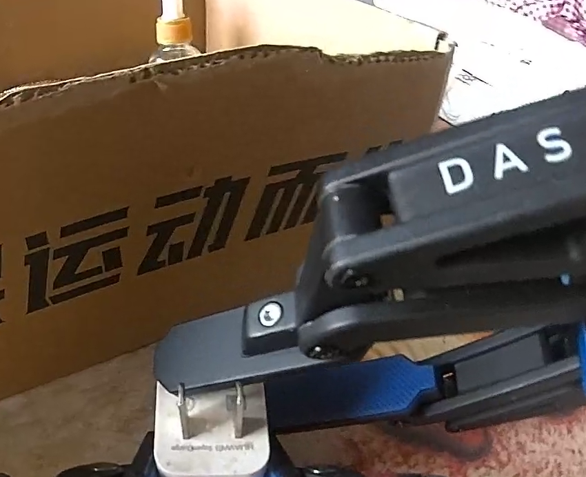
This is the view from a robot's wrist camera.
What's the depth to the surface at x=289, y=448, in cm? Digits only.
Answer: 17.0
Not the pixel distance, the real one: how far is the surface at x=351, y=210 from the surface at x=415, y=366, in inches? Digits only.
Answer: 3.3
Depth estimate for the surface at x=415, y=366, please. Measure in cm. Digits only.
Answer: 15.0
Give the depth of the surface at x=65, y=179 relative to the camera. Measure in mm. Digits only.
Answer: 132
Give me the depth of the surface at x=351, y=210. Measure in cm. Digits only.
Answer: 8.2
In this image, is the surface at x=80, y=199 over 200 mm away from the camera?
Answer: no
